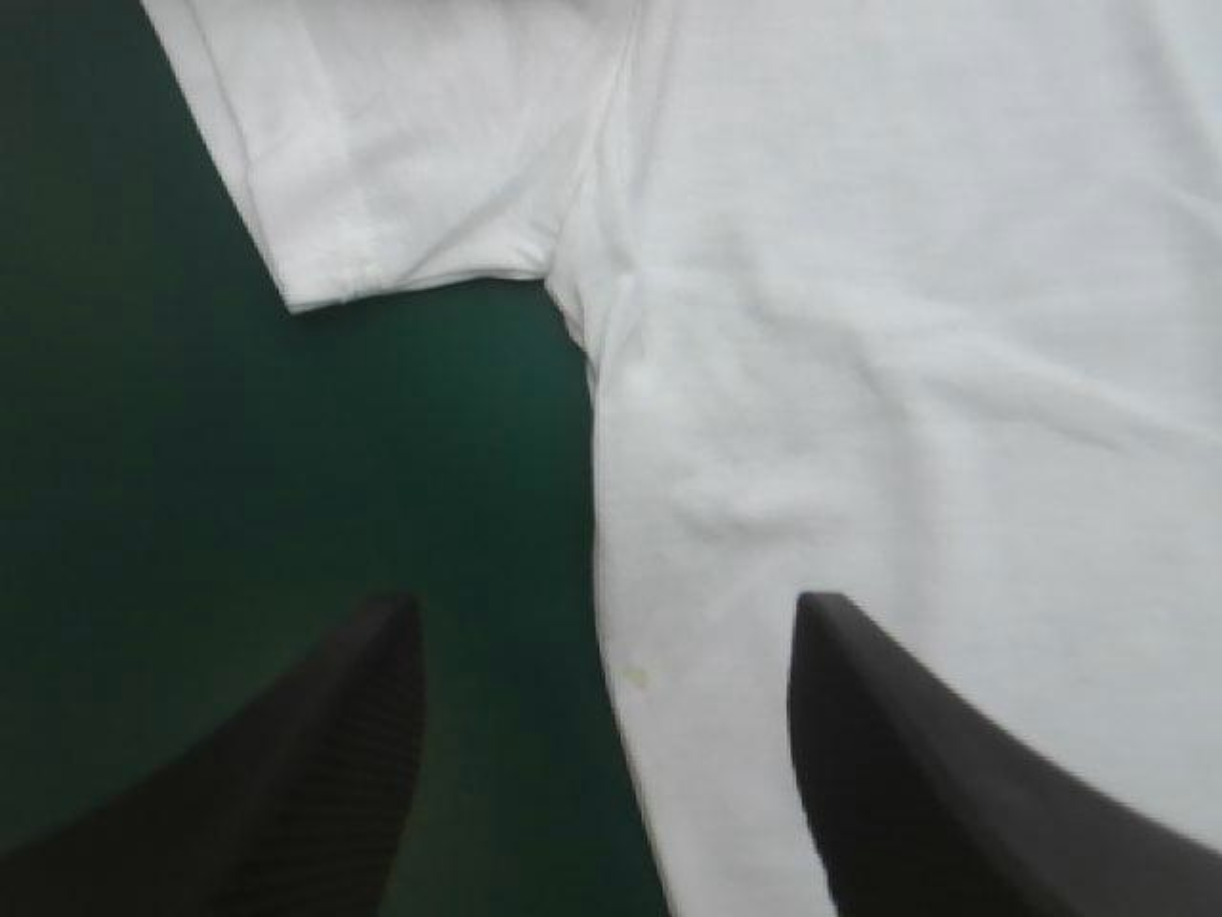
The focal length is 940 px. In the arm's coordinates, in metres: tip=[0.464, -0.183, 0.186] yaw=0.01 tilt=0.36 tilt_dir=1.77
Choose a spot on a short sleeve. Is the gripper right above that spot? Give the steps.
Short sleeve: at (400, 153)
Going straight down, the gripper lands at: (641, 534)
Error right in the picture ~ -0.057 m
Error up in the picture ~ 0.096 m
Picture right, in the arm's axes = (cos(yaw), sin(yaw)) = (cos(0.01), sin(0.01)) = (1.000, 0.010)
Picture up, in the arm's axes = (-sin(yaw), cos(yaw)) = (-0.010, 1.000)
Move = error right * picture right + error up * picture up = -0.057 * (1.000, 0.010) + 0.096 * (-0.010, 1.000) = (-0.058, 0.095) m
Target = tip + move = (0.464, -0.183) + (-0.058, 0.095) = (0.406, -0.088) m
Length of the move = sqrt((-0.058)**2 + 0.095**2) = 0.111 m
Lined up (within 0.02 m)? 0.111 >= 0.02, so no
